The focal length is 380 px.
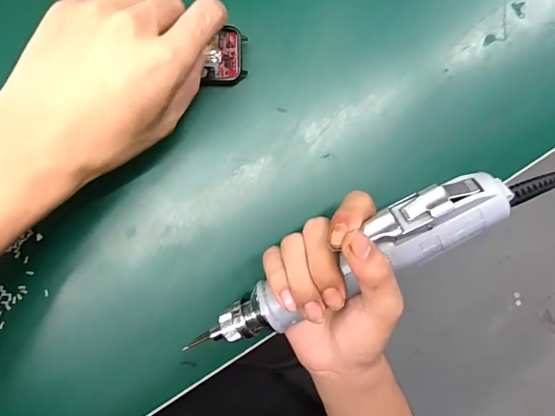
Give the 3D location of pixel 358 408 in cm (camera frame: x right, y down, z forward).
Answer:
(5.9, 14.5, 27.4)

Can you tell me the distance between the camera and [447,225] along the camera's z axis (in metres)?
0.210

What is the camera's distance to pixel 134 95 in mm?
197

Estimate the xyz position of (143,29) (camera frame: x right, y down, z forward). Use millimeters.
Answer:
(-67, -89, 197)

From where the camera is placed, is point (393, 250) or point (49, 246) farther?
point (49, 246)

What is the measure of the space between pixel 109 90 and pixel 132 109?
1.3cm

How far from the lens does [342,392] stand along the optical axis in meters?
0.267

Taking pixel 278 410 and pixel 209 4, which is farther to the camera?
pixel 278 410

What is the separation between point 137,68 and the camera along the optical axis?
19.4cm

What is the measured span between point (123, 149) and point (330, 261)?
13.0cm

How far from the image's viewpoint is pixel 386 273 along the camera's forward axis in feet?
0.665

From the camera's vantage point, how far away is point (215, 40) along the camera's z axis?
0.269m

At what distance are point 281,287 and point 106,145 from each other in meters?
0.123

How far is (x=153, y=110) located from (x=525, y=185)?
0.220 metres

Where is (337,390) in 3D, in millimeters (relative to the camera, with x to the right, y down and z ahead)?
(43, 128, 267)

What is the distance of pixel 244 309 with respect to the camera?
0.803ft

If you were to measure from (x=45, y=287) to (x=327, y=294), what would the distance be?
19.5cm

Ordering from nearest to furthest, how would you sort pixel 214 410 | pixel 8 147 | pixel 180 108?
1. pixel 8 147
2. pixel 180 108
3. pixel 214 410

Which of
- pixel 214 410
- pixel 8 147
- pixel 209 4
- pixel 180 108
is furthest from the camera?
pixel 214 410

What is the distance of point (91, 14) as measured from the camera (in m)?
0.195

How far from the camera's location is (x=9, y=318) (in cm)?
27.1

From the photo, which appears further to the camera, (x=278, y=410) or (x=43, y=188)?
(x=278, y=410)

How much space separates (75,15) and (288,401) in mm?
367
